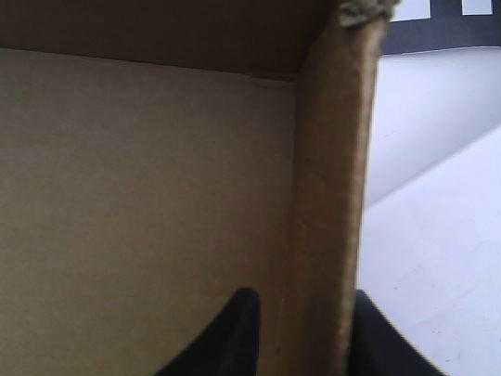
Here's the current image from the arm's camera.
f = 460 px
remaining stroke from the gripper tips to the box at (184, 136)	0.073 m.
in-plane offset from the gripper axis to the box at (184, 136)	Left: 0.045 m, up: 0.033 m.
